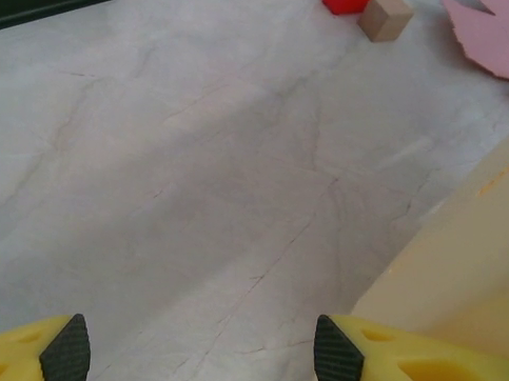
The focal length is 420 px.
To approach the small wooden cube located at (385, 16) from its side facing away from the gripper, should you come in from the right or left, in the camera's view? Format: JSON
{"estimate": "right"}
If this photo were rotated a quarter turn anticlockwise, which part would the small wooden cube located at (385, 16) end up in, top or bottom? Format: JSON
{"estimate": "top"}
